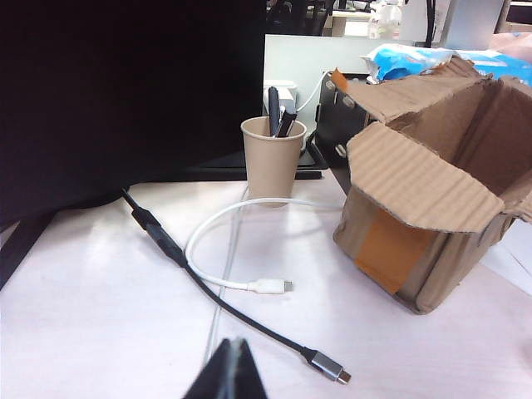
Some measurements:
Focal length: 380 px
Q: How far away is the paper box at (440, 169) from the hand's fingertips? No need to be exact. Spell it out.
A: Nineteen centimetres.
